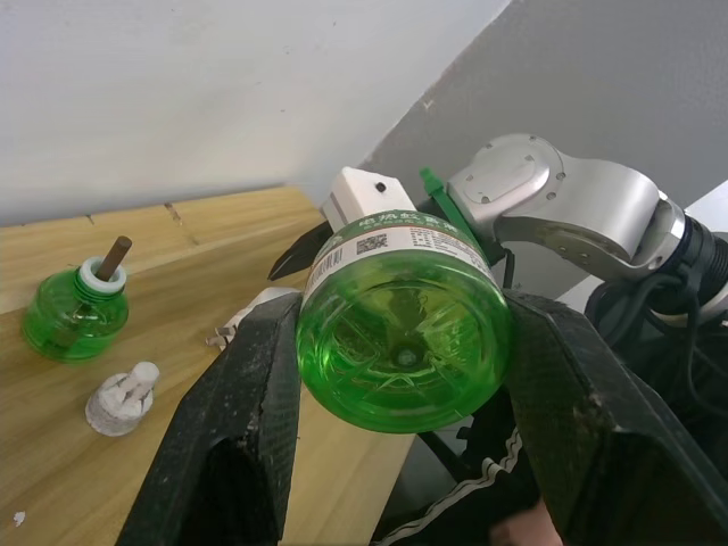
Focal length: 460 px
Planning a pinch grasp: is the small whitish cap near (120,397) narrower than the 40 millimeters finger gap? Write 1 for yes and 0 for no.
1
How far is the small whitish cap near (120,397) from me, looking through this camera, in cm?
22.9 centimeters
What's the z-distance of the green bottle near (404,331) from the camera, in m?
0.094 meters
